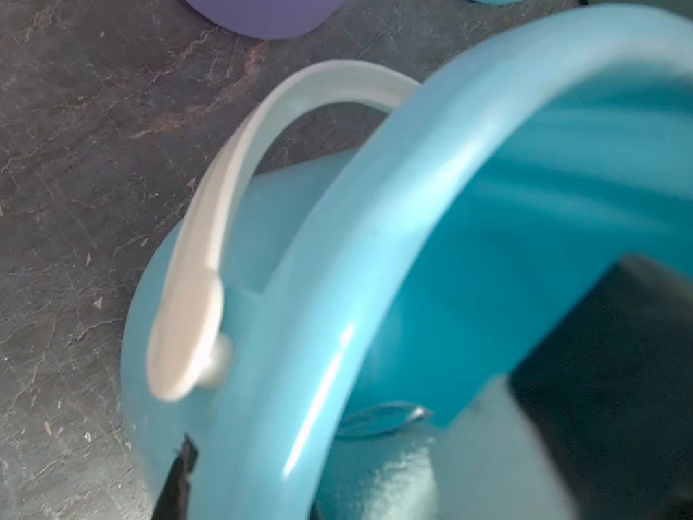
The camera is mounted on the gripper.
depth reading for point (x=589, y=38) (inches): 3.4
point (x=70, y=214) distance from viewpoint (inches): 9.2
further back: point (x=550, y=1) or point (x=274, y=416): point (x=550, y=1)
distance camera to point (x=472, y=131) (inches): 2.9
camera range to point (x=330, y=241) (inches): 2.6
